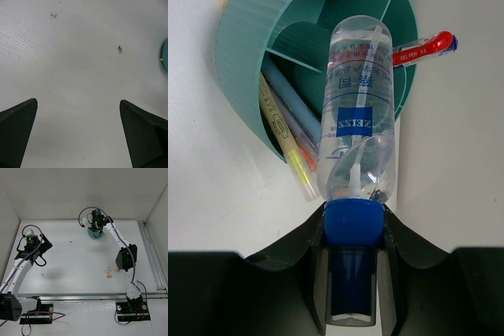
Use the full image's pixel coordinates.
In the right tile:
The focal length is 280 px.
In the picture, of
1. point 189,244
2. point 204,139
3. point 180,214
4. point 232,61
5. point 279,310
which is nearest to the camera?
point 279,310

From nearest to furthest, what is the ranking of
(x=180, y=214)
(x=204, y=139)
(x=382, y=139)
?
(x=382, y=139) < (x=204, y=139) < (x=180, y=214)

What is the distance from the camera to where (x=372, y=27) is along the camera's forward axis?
0.121m

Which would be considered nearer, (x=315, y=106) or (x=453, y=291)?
(x=453, y=291)

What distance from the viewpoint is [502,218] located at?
0.372 metres

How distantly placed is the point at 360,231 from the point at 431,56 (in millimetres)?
103

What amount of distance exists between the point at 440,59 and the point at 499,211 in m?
0.223

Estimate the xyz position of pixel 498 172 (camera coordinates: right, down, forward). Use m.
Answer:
(0.208, 0.006, 0.340)

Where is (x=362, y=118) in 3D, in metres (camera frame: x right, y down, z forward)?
(0.011, -0.020, 0.110)

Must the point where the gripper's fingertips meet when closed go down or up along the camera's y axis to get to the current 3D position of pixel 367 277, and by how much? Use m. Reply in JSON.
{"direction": "down", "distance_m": 0.019}

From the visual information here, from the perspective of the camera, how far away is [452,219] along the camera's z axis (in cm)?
46.5

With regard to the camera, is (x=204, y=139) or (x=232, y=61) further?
(x=204, y=139)

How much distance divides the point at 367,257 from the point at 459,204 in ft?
1.252

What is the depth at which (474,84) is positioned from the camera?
1.005 ft

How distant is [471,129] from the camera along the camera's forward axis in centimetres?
34.0

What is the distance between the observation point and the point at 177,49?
0.204 m

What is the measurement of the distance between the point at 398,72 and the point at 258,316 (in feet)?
0.719

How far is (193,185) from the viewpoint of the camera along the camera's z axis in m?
0.268

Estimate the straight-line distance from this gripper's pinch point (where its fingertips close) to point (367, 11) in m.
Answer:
0.141

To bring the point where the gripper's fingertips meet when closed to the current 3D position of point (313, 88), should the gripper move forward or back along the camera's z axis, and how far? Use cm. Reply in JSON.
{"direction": "forward", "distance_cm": 4.0}

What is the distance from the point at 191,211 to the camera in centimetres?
28.0

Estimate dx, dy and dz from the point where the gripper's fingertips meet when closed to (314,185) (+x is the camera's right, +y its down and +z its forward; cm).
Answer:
(-2.5, -0.8, 5.3)

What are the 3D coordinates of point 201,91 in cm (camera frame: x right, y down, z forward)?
(-10.9, -6.2, 22.9)

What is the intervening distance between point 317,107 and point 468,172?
0.279m

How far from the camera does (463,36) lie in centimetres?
28.9

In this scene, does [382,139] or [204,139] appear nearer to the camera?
[382,139]

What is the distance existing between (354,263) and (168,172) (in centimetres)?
21.4
